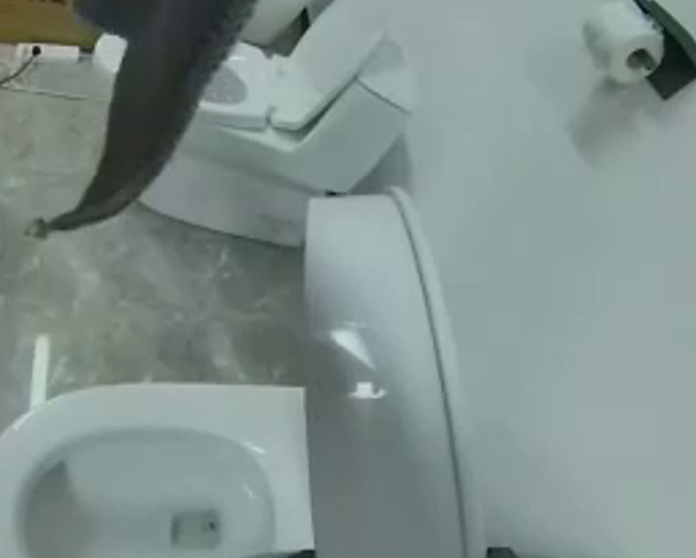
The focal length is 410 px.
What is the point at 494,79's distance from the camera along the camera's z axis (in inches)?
36.44

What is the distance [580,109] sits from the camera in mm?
705

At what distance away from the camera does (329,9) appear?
3.457ft

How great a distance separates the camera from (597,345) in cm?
60.1

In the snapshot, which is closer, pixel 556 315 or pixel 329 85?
pixel 556 315

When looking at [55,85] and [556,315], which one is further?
[55,85]

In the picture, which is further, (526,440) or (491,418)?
(491,418)

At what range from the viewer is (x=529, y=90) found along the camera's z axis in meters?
0.826

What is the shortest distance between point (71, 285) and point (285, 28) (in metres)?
1.624

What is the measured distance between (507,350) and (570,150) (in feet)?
1.354

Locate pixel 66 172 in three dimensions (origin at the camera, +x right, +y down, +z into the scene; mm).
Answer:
(-807, -327, 1090)

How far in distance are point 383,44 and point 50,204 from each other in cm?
92.6

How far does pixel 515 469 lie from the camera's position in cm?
68.9

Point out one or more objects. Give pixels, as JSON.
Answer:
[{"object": "bowl", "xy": [120, 497]}]

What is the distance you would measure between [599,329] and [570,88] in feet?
1.606

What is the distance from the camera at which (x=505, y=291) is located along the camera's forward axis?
2.619ft

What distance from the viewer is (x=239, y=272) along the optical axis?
3.934 ft

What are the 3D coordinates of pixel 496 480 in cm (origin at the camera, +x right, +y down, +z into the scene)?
(29.6, 40.2, 72.0)
